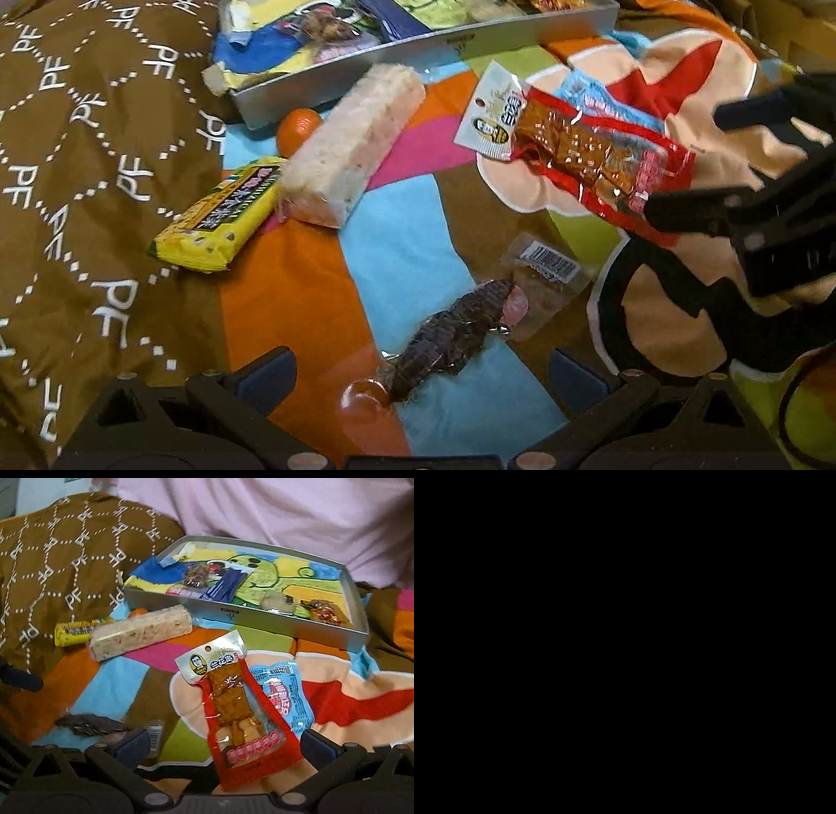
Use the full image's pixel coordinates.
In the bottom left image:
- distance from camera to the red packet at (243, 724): 21.7 centimetres
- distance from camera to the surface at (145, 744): 11.3 centimetres
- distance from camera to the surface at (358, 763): 6.3 centimetres
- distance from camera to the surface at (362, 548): 38.9 centimetres
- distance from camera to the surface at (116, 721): 22.2 centimetres
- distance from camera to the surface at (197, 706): 24.3 centimetres
